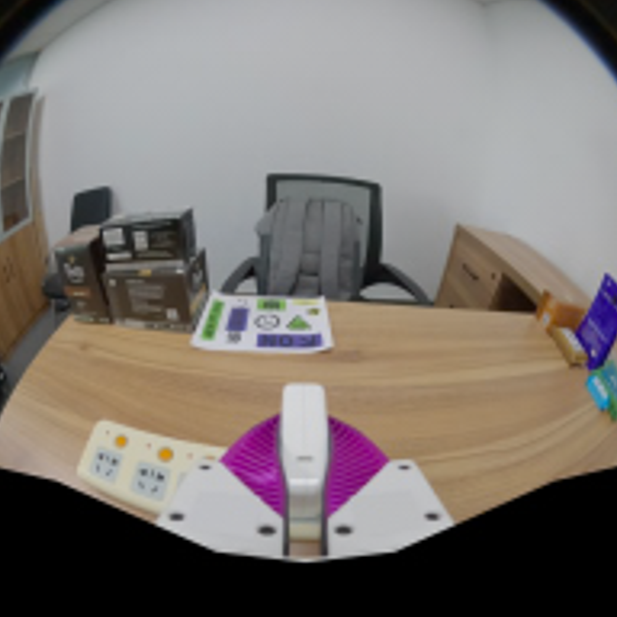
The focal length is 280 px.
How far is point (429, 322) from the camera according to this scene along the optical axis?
45.0 centimetres

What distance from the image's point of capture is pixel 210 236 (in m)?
1.48

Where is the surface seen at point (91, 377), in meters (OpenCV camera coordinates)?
(-0.286, 0.092, 0.278)

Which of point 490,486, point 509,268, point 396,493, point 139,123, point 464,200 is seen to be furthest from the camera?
point 464,200

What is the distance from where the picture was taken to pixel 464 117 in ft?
3.68

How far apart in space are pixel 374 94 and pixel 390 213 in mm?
682

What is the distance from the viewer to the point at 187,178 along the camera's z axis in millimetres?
1292

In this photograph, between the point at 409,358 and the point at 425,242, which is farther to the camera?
the point at 425,242

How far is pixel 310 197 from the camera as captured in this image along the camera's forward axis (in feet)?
2.76

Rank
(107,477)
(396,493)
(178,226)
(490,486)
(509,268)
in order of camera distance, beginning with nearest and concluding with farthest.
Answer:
(396,493), (107,477), (490,486), (178,226), (509,268)

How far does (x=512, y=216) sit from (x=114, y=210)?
2337mm

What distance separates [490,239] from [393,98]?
0.87m

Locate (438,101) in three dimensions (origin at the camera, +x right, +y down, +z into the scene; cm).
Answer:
(71.8, -113.5, 108.8)

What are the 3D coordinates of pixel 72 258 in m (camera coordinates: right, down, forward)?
(-0.347, -0.073, 0.295)

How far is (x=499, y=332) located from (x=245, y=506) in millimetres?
529

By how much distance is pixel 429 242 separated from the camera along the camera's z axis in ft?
5.07

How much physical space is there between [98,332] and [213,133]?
49.52 inches

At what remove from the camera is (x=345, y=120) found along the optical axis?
46.49 inches

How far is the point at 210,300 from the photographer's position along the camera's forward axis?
1.476ft

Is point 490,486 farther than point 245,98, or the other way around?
point 245,98

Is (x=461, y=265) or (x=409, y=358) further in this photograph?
(x=461, y=265)

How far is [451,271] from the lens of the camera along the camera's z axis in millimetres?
1180

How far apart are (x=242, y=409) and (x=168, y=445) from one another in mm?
98
